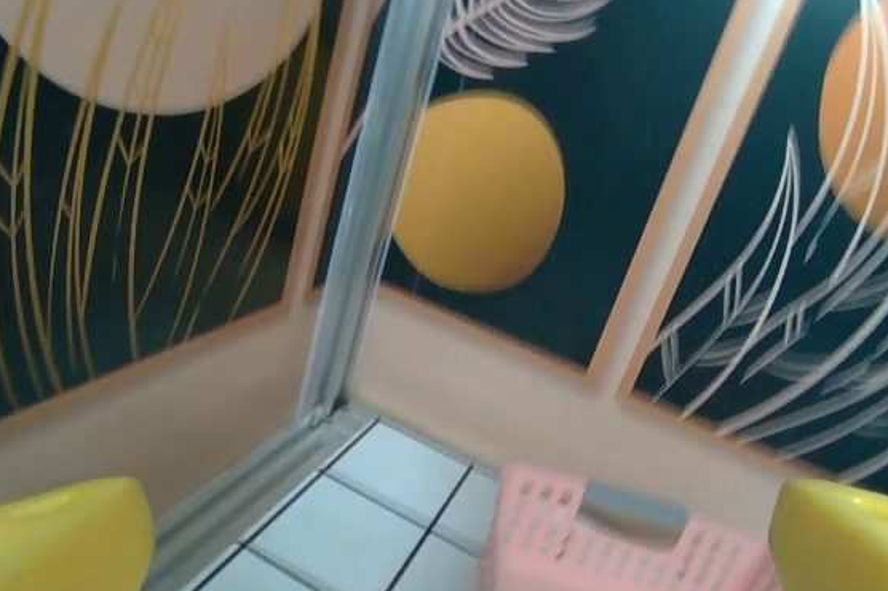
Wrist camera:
gripper-frame up/down to the pink basket at pixel (570, 590): 34.2 cm down
forward TCP travel left to the pink basket at pixel (570, 590): 24.7 cm
lateral move to align with the pink basket at pixel (570, 590): 8.5 cm to the right
